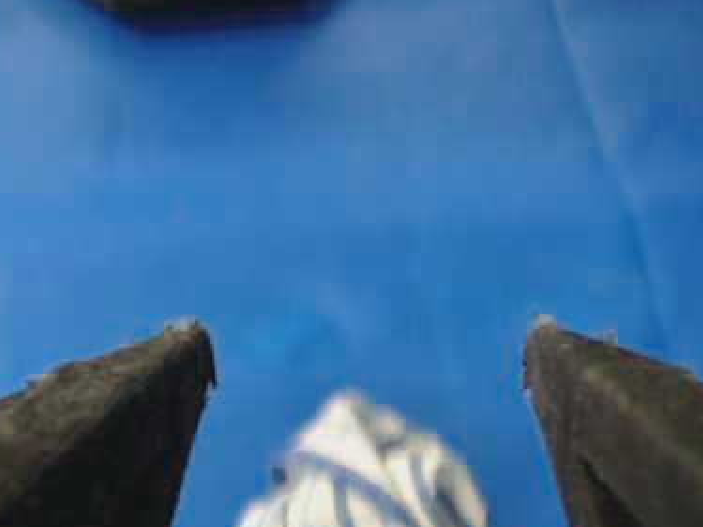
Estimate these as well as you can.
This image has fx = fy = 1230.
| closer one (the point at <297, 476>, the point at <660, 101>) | The point at <297, 476>. |
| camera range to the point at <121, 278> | 509 mm. |
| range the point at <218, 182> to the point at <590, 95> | 182 mm. |
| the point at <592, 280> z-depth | 508 mm. |
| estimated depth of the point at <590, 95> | 585 mm. |
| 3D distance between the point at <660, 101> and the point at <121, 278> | 265 mm. |
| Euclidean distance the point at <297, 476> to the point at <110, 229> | 175 mm. |
